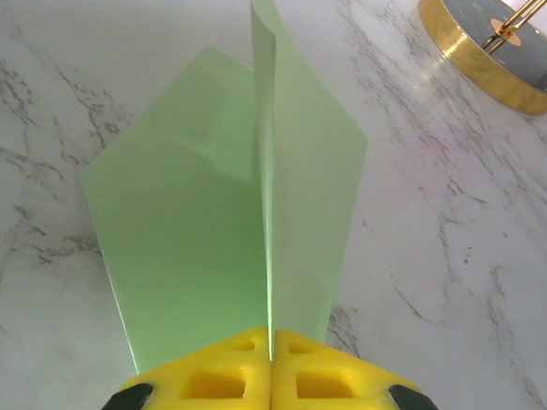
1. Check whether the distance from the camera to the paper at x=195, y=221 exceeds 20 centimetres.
no
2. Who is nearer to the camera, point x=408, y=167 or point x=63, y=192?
point x=63, y=192
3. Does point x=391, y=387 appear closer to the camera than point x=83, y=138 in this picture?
yes
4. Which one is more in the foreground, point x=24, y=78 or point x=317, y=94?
point x=24, y=78
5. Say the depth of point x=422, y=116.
approximately 23.7 centimetres
